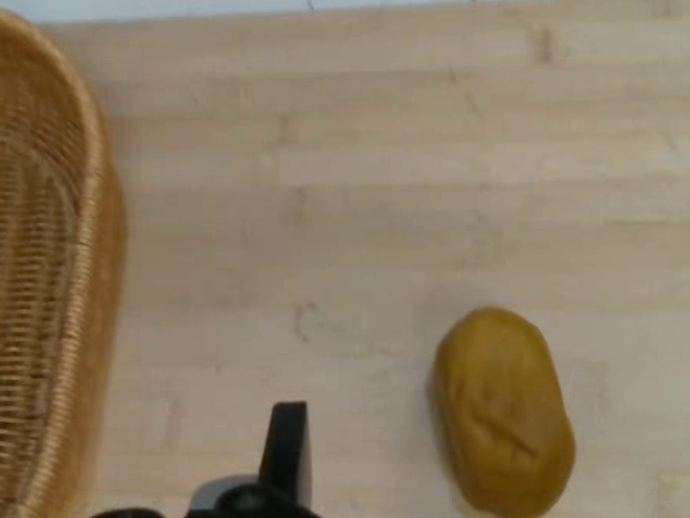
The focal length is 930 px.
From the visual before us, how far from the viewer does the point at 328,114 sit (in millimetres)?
524

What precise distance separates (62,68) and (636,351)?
313 millimetres

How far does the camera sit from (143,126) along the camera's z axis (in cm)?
54.1

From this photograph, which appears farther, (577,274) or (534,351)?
(577,274)

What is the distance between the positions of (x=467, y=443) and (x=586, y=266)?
124 mm

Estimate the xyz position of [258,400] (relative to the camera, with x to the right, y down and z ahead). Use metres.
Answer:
(-0.043, 0.070, 0.459)

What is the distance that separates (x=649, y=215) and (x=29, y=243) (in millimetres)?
327

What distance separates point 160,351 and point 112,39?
21.0 centimetres

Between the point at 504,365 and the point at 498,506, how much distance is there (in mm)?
58

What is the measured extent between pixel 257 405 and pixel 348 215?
111 mm

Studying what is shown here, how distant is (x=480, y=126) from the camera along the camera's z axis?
1.650 ft

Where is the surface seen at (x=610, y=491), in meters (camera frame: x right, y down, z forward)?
(0.117, 0.102, 0.411)

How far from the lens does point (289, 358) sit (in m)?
0.465

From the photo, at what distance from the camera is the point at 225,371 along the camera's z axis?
1.539 ft

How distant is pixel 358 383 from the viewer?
0.453 metres

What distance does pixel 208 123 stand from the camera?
53.5 centimetres

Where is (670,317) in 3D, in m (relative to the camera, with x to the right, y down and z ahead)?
(0.153, 0.027, 0.439)

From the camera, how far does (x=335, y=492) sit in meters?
0.432

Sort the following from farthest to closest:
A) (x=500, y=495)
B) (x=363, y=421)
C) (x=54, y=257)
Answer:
(x=54, y=257) → (x=363, y=421) → (x=500, y=495)

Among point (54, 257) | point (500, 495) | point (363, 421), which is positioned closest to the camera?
point (500, 495)

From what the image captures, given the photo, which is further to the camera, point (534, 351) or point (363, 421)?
point (363, 421)

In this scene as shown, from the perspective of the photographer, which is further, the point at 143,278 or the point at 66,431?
the point at 143,278

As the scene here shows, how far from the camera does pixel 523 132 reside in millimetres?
497
